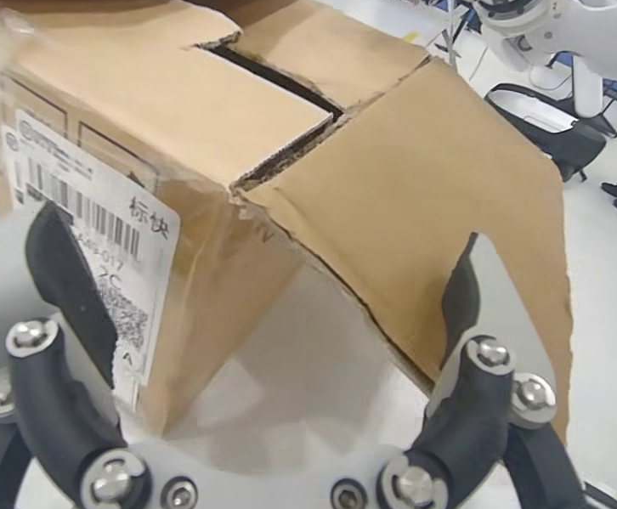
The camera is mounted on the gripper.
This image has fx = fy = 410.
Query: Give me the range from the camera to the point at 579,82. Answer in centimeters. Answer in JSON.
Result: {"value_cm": 229}
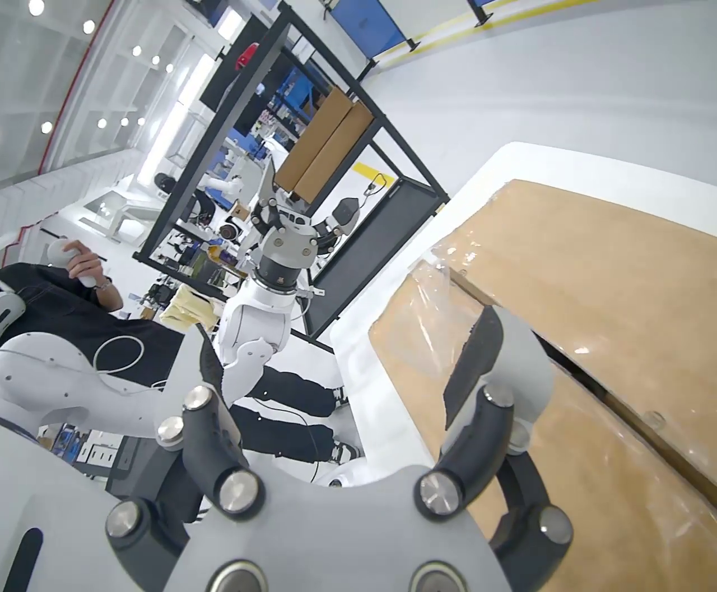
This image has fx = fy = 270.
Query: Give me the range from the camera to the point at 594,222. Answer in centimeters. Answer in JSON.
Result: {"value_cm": 21}
